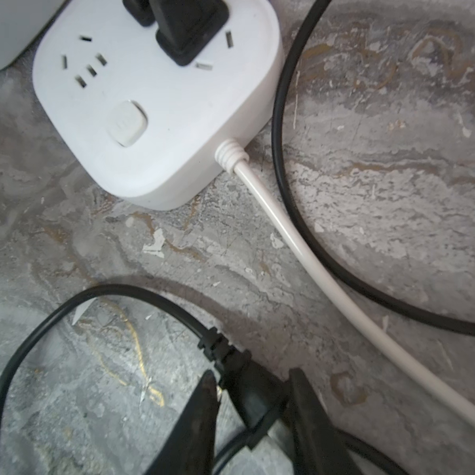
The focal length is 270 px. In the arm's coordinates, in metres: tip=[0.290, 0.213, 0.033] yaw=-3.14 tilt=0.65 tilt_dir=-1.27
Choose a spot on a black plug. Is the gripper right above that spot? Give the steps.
Black plug: at (253, 386)
Going straight down, the gripper lands at: (256, 385)
Offset right in the picture ≈ 0.000 m
Offset up in the picture ≈ 0.001 m
Picture right, in the arm's axes = (cos(yaw), sin(yaw)) = (cos(-3.14), sin(-3.14)) = (-1.000, -0.002)
Picture up, in the arm's axes = (-sin(yaw), cos(yaw)) = (0.002, -1.000)
Move = offset right × picture right + offset up × picture up = 0.000 × (-1.000, -0.002) + 0.001 × (0.002, -1.000) = (0.000, -0.001) m
New position = tip + move = (0.290, 0.213) + (0.000, -0.001) = (0.290, 0.212) m
Length of the move = √(0.000² + (-0.001)²) = 0.001 m
Lined up (within 0.02 m)? 0.001 < 0.02, so yes
